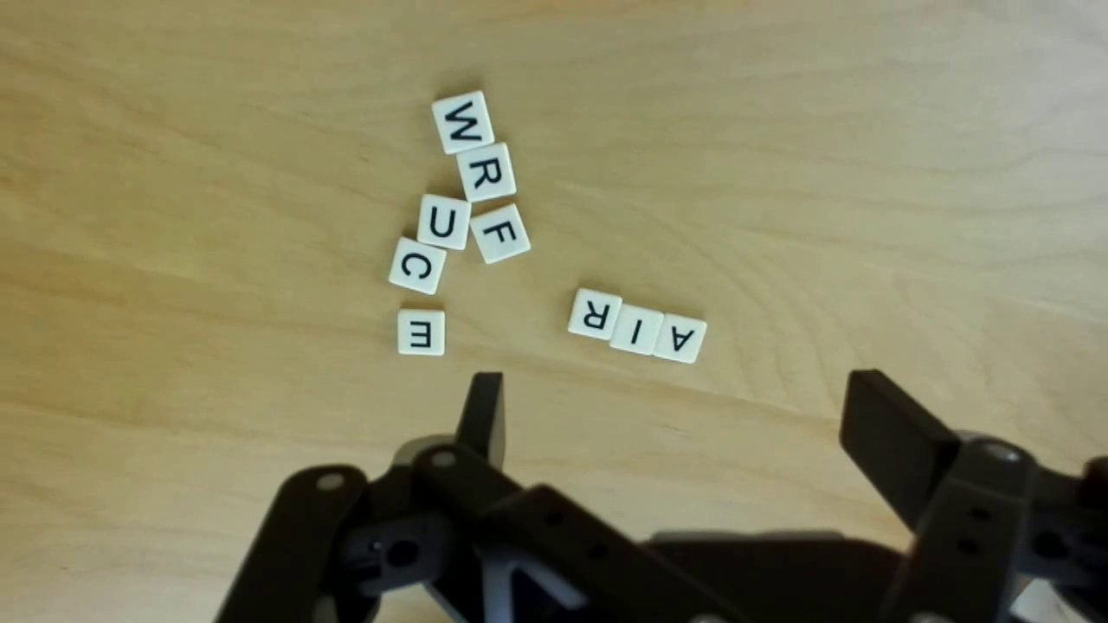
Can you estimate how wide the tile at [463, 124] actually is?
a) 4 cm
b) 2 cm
b)
